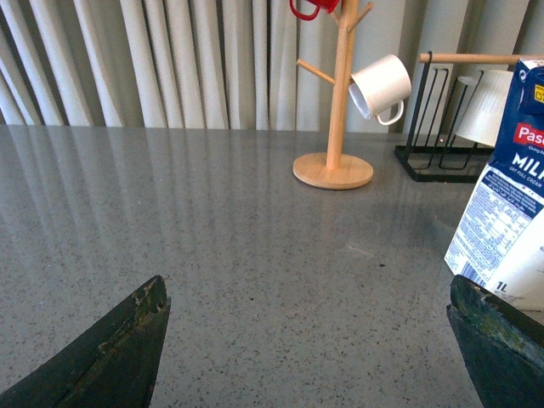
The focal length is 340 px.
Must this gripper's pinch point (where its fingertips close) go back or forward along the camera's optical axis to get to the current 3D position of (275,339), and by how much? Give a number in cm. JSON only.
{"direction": "forward", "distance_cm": 16.0}

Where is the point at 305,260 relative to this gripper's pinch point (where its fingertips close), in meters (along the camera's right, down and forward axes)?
(0.026, 0.031, 0.248)

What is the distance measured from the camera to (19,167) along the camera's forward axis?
56.3 cm

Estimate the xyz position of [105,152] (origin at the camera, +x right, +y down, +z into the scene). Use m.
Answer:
(-0.311, -0.106, 0.630)

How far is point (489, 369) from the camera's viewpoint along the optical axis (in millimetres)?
82

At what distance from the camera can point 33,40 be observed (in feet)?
2.25

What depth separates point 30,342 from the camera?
0.845ft

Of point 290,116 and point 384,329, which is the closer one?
point 384,329

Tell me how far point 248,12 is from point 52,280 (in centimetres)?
57.0

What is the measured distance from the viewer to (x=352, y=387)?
0.748ft

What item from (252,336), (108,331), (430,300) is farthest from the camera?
(430,300)

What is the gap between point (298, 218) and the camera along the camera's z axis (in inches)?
16.74

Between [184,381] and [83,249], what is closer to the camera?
[184,381]

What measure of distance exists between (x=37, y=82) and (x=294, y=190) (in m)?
0.63

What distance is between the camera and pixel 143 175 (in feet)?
1.77

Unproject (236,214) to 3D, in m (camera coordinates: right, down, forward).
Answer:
(-0.045, 0.007, 0.432)

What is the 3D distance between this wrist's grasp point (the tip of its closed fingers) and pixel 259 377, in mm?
163

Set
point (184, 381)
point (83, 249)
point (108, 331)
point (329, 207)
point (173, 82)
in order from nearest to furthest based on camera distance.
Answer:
point (108, 331) < point (184, 381) < point (83, 249) < point (329, 207) < point (173, 82)

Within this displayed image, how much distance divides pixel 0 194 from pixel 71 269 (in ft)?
0.81

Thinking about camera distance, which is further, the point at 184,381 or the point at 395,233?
the point at 395,233

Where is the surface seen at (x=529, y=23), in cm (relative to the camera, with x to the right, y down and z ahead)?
(47.8, -34.6, 62.7)

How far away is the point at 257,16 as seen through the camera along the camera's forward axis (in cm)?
63.4

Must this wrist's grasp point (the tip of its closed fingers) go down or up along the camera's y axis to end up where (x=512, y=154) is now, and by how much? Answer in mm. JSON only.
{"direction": "up", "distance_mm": 66}

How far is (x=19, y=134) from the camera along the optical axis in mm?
716

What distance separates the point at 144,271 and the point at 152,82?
0.52 meters

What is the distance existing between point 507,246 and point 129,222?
0.39 m

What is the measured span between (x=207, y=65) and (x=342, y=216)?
45.0 cm
